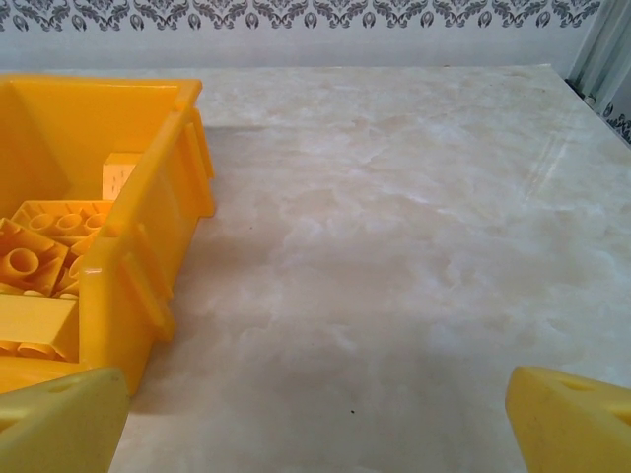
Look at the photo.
1. Which sits closer to the camera, the surface at 338,322 or the surface at 494,414, in this frame?
(1) the surface at 494,414
(2) the surface at 338,322
1
2. Note to self: check how much farther the surface at 304,100 is from the camera than the orange-yellow bin at 149,217.
(1) 10.8 cm
(2) 20.0 cm
2
3. What's the range from the camera to the surface at 415,274?
(1) 22.4 cm
(2) 40.1 cm
(3) 71.7 cm
1
